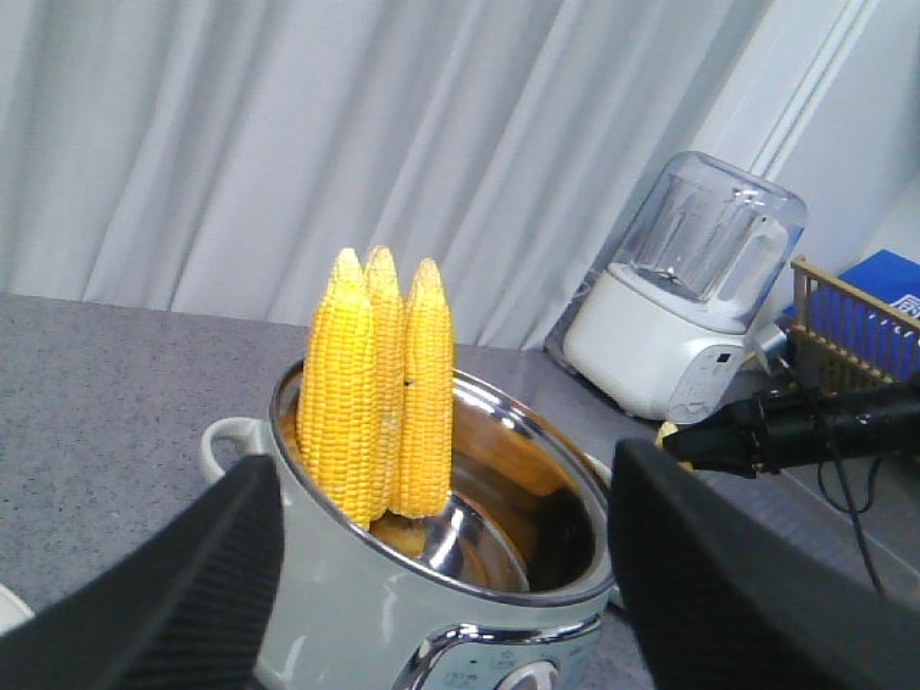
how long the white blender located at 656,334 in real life 35.9 centimetres
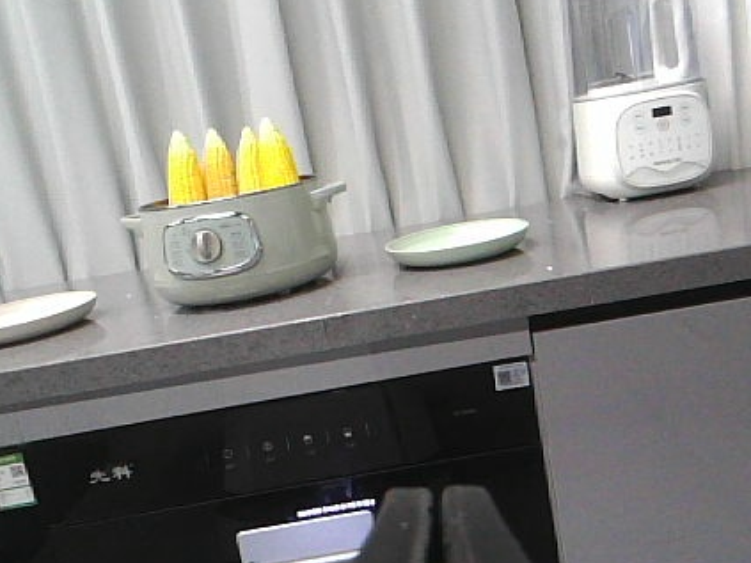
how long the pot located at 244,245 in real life 25.1 centimetres
